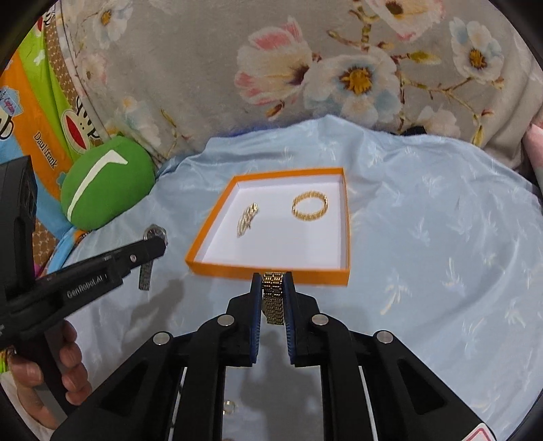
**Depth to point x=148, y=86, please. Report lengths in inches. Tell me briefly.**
Estimated at 14.9 in.

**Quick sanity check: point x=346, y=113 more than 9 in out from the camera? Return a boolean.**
true

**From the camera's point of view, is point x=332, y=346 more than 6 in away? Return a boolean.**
false

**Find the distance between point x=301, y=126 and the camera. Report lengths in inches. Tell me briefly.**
Somewhere near 16.5 in.

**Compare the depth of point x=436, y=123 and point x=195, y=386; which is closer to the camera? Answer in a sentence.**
Point x=195, y=386 is closest.

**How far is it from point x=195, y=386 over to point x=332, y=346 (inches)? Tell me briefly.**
roughly 1.9 in

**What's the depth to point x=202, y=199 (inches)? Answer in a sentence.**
It's 16.6 in away.

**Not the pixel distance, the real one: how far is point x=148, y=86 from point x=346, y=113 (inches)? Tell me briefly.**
About 19.5 in apart.

